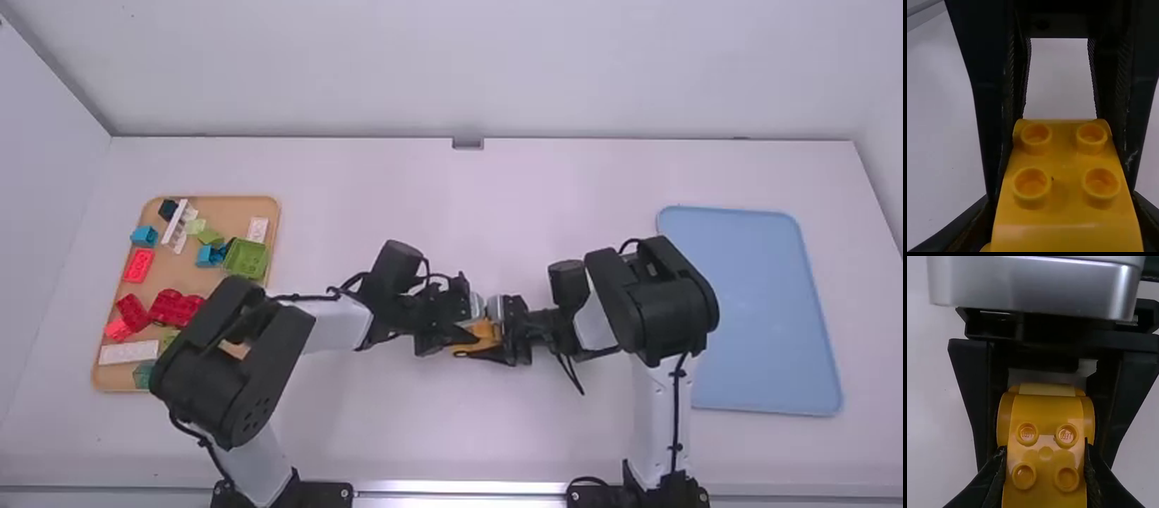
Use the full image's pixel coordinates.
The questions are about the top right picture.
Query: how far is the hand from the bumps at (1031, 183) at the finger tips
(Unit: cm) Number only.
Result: 4.4
